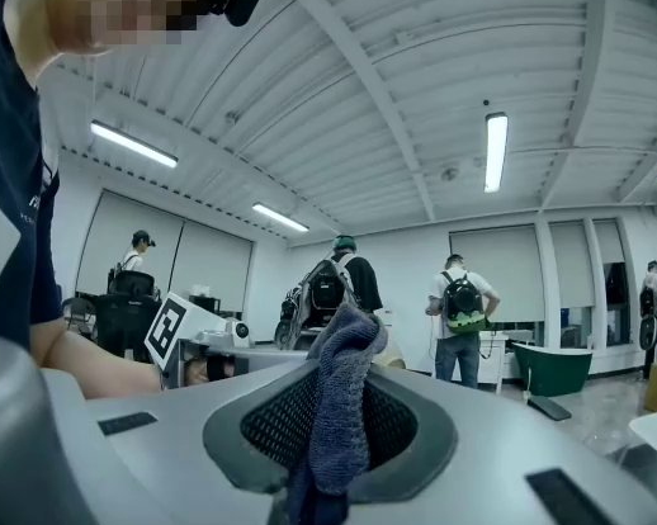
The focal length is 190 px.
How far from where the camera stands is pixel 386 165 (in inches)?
89.72

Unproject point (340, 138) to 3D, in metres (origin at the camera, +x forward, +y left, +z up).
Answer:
(1.940, -0.129, 1.392)

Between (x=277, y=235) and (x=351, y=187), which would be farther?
(x=277, y=235)

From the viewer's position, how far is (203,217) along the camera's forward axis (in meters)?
3.626

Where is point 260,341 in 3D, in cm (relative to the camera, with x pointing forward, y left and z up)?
(449.6, 172.5, -200.2)

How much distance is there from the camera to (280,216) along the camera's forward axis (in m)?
3.173

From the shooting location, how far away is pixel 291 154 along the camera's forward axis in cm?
222.2

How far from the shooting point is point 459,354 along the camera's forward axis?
136.3 cm

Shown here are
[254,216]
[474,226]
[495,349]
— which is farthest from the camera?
[254,216]

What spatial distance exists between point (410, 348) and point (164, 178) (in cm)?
526.1

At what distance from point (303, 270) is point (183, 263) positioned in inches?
110.01

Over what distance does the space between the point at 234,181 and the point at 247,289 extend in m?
2.619

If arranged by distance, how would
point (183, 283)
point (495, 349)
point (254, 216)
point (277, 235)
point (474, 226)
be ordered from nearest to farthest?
point (495, 349) < point (474, 226) < point (183, 283) < point (254, 216) < point (277, 235)

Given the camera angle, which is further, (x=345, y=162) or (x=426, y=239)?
(x=426, y=239)

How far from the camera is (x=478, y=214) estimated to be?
8.834 feet

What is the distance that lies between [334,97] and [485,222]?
3122mm

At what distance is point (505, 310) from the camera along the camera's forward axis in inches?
93.05

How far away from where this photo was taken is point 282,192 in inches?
114.70

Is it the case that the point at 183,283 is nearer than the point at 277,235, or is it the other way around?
the point at 183,283

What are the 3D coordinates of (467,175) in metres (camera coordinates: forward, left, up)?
(2.160, -1.906, 1.212)

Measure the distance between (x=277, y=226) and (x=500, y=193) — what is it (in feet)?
15.074

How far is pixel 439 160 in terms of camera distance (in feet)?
6.649

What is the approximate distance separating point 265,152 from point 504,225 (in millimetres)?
3918
